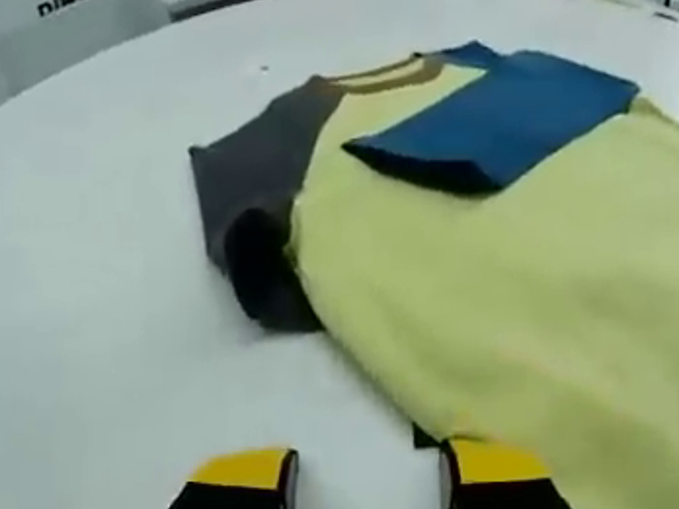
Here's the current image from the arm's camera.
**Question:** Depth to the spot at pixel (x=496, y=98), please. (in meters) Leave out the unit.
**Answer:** 0.288

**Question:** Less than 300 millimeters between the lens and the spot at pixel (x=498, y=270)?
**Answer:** yes

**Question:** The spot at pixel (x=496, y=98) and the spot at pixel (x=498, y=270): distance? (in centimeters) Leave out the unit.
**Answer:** 18.3

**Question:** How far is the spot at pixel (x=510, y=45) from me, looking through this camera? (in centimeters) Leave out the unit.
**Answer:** 42.6

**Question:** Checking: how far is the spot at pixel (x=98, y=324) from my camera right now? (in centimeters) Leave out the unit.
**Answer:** 17.2

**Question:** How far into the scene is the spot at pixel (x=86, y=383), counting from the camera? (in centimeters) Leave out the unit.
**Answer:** 14.9

